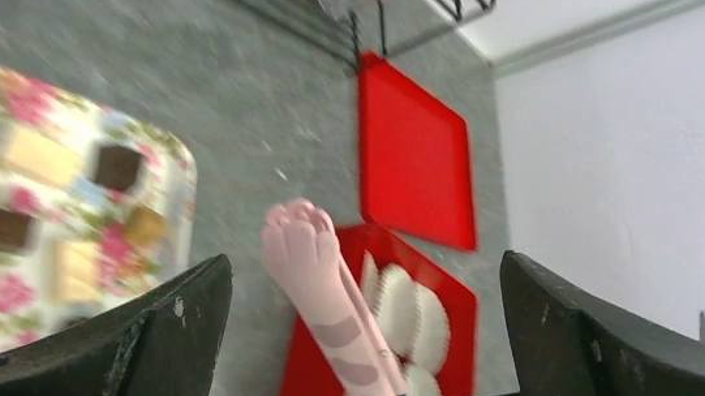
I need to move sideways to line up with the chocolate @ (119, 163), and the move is fifteen centimetres to the left.
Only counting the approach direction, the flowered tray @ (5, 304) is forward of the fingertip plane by four centimetres.
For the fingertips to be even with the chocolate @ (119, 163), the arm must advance fourteen centimetres.
